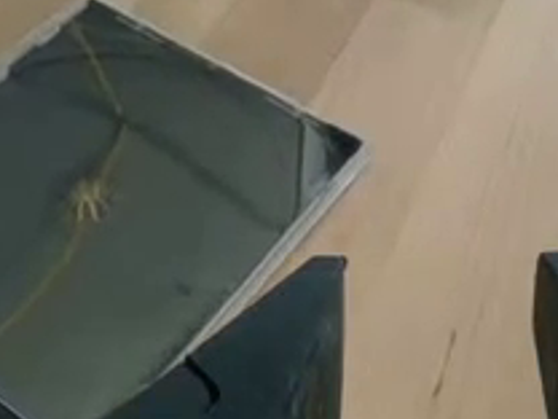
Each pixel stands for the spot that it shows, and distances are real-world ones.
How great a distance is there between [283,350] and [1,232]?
0.201 metres

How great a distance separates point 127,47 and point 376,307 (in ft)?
0.430

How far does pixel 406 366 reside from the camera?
243mm

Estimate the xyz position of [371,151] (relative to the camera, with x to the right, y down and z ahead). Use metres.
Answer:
(0.031, -0.020, 0.288)

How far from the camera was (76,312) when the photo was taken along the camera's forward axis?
9.72 inches

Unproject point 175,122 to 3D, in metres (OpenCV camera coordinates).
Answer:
(-0.034, -0.029, 0.289)

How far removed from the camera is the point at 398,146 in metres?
0.290

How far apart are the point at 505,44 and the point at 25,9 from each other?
0.180m

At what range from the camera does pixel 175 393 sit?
70 millimetres

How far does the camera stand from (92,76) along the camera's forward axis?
301 mm

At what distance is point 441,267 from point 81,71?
0.140 m

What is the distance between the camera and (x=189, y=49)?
0.306 metres

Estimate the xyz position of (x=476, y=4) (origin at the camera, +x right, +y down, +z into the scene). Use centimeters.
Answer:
(7.8, -8.1, 33.5)

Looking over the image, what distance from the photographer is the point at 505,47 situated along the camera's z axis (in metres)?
0.321

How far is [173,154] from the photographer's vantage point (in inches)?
11.07

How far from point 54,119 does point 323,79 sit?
9.3 cm

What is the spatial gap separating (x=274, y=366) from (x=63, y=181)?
210 mm

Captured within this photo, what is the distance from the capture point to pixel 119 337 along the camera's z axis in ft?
0.796
